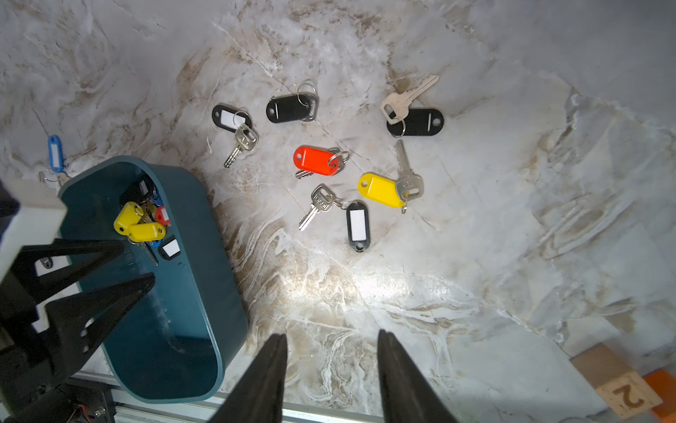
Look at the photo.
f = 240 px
length estimate for the loose keys at (318,161) (cm) = 5.6
sensor-to-loose keys at (318,161) distance (cm) = 23.9
